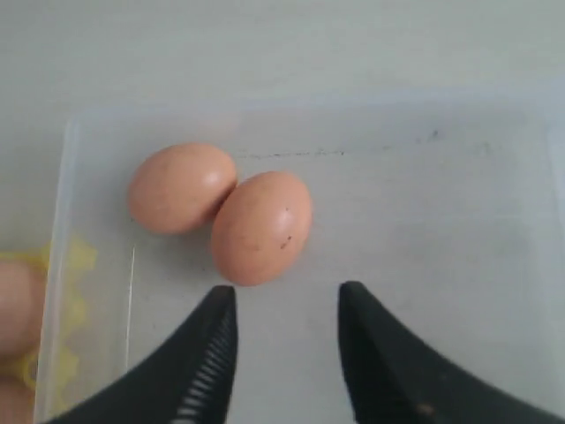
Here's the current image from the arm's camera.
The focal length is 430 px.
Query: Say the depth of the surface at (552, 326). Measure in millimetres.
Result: 209 mm
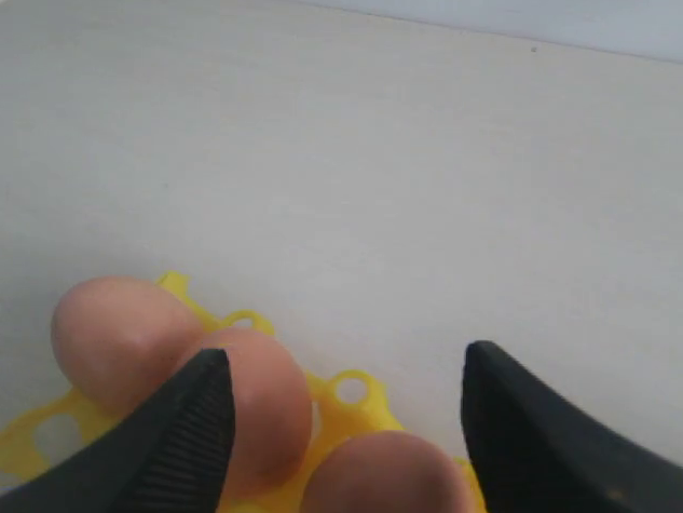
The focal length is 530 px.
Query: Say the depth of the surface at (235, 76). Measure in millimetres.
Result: 388 mm
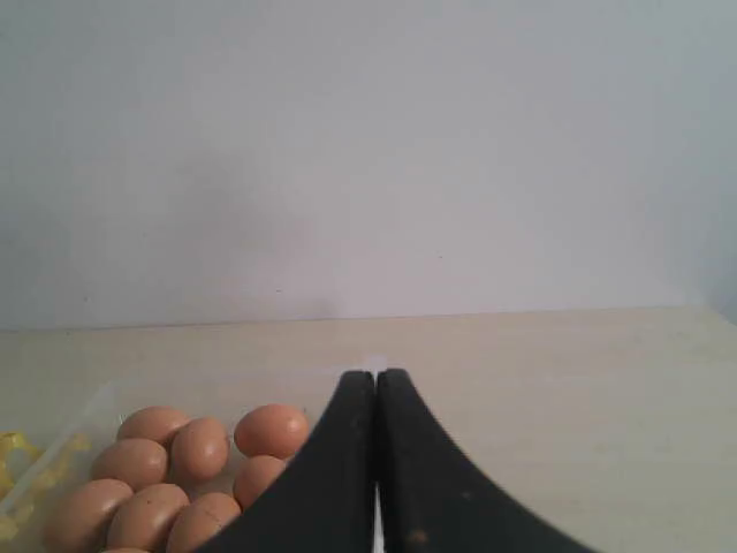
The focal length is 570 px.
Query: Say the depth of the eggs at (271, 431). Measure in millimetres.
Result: 442 mm
